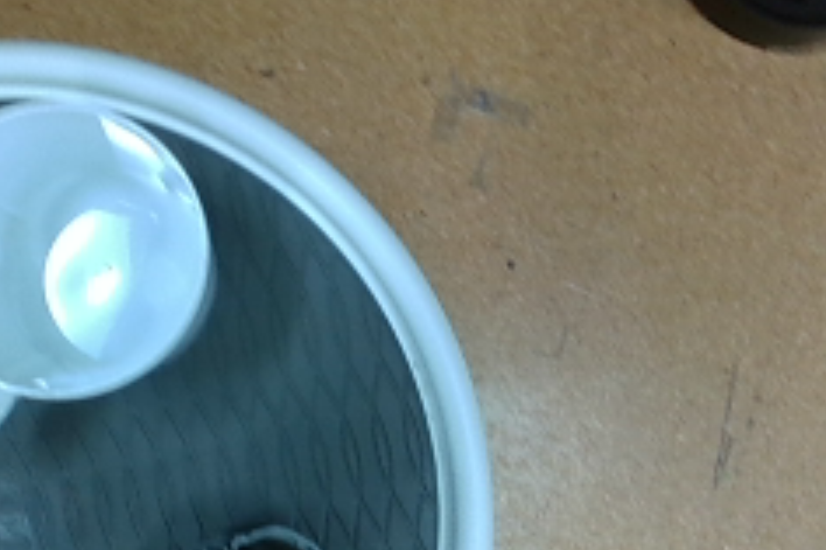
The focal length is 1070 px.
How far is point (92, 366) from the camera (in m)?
0.33
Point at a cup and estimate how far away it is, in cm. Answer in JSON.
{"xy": [57, 246], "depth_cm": 33.0}
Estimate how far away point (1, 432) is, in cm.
33.9
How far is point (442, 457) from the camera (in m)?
0.34
